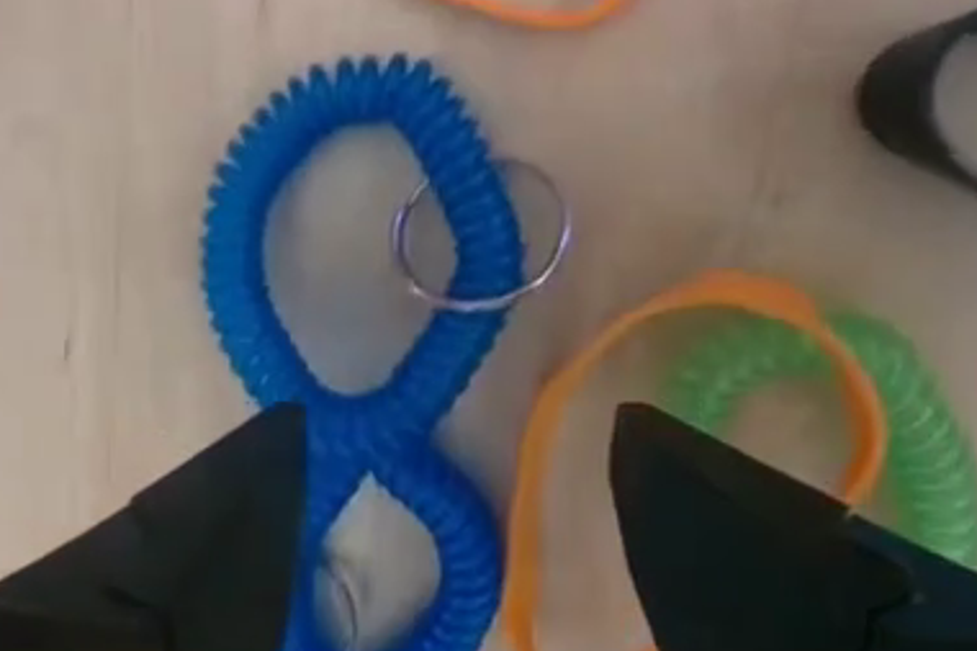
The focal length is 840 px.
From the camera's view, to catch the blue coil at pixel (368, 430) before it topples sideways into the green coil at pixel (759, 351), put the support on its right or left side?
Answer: Right.
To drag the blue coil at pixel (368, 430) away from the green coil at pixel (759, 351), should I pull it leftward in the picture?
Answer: Yes.
